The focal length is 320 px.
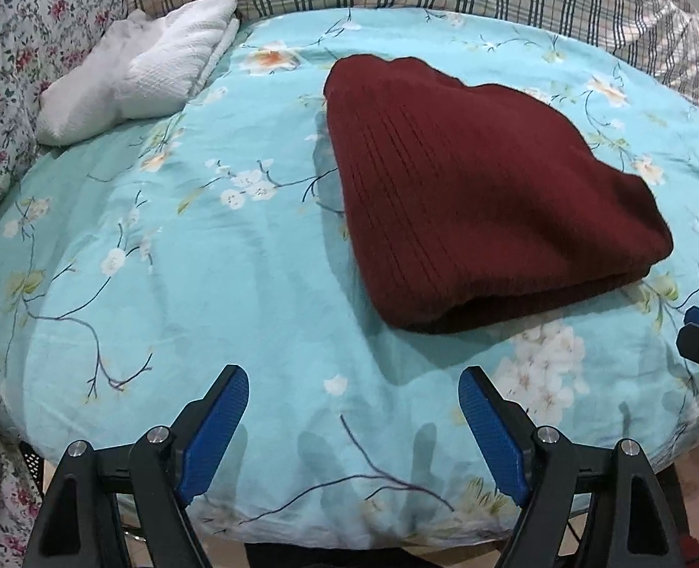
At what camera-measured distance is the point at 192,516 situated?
0.130 meters

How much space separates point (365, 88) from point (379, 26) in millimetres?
382

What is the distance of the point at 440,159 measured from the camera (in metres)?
0.145

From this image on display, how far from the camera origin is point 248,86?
34.1cm

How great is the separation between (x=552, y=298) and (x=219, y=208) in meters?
0.237

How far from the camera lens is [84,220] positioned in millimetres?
229

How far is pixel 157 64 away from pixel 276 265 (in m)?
0.372

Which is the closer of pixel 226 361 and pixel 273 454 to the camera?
pixel 273 454

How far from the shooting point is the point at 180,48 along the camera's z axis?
1.040 ft

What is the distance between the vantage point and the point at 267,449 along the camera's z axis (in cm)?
13.9

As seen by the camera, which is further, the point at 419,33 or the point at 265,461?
the point at 419,33

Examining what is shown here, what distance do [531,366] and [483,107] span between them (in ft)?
0.545

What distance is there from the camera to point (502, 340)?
15.9 centimetres

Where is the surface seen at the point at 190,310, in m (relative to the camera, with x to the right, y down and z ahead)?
(-0.098, 0.016, 0.179)

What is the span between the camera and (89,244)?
21.3 cm

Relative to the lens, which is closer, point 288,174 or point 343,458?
point 343,458

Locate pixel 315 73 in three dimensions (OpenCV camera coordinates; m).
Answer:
(-0.046, -0.279, 0.356)

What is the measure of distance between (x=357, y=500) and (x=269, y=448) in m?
0.050

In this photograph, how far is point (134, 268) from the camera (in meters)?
0.199

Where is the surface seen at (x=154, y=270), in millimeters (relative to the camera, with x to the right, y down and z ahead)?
(-140, -9, 197)

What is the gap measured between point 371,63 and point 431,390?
0.855 feet

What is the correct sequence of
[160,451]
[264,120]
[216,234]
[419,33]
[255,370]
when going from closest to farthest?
[160,451], [255,370], [216,234], [264,120], [419,33]

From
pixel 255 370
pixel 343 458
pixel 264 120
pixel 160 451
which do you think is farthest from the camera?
pixel 264 120
